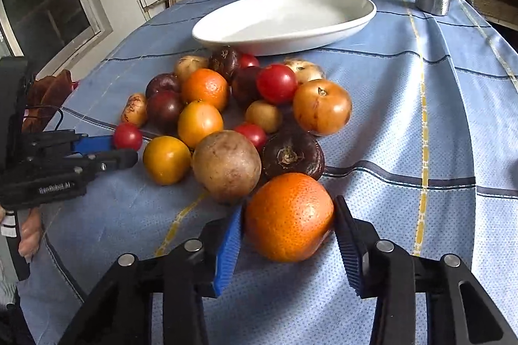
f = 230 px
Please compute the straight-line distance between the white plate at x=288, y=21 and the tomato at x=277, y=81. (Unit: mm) Straight line: 208 mm.
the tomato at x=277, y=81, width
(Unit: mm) My estimate is 30 mm.
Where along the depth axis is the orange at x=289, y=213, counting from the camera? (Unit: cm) About 9.8 cm.
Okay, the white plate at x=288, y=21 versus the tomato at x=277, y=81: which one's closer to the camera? The tomato, by the look of it.
